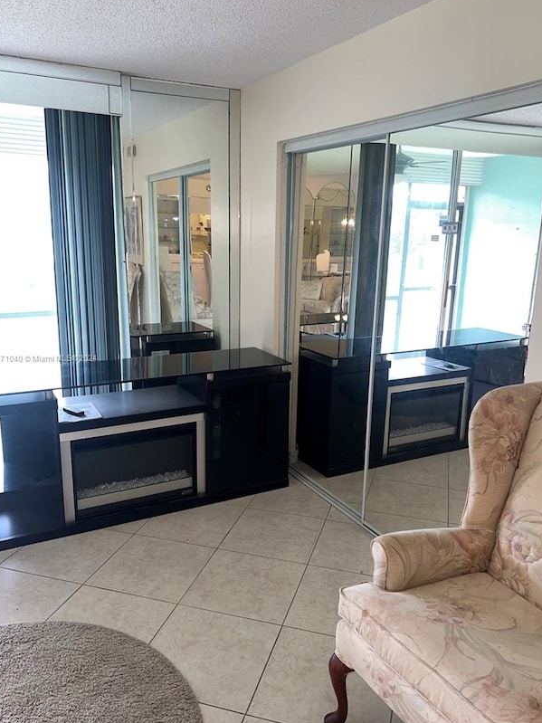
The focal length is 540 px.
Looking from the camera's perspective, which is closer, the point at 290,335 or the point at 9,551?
the point at 9,551

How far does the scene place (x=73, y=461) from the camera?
2.89 metres

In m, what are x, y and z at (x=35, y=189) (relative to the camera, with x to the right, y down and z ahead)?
(-1.49, -1.09, 3.43)

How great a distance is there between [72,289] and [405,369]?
218 centimetres

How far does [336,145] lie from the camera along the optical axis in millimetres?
3070

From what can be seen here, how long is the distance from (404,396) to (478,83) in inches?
62.4

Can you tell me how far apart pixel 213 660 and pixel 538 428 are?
147 centimetres

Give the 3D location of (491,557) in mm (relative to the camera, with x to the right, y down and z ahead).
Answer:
(751, 667, 1857)

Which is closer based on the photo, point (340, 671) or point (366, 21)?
point (340, 671)

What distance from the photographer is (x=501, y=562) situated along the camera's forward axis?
71.3 inches

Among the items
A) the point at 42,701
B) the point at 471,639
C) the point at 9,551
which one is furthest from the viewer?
the point at 9,551

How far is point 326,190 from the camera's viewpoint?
3412 mm

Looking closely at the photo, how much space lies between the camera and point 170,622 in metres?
2.28

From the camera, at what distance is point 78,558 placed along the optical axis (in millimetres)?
2710

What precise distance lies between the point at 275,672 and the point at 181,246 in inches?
106

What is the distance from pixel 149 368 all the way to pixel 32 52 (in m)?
1.86

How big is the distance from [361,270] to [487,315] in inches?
39.3

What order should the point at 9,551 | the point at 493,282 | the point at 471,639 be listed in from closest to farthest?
the point at 471,639
the point at 493,282
the point at 9,551

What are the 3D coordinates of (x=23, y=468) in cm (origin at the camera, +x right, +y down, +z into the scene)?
(-132, 57, 291)

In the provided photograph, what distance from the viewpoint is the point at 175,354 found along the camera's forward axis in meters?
3.77

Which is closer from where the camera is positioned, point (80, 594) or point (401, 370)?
point (80, 594)

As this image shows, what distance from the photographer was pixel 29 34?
2680 mm

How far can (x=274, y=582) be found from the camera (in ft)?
8.41
